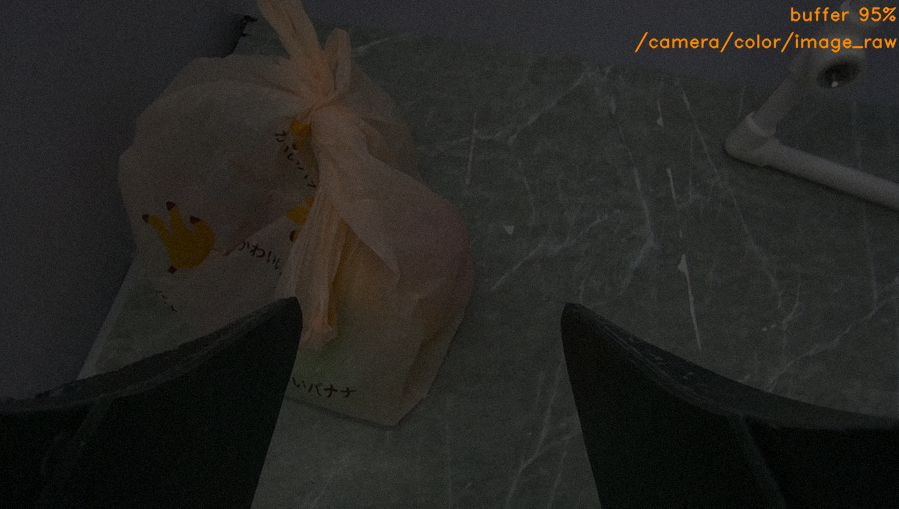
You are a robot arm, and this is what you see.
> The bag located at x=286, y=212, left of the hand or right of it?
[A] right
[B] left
B
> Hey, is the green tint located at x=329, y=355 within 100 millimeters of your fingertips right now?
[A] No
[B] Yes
A
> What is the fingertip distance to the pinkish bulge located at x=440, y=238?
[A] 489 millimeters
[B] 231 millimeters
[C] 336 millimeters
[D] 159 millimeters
D
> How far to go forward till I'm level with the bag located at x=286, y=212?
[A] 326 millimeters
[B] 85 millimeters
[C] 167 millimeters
C
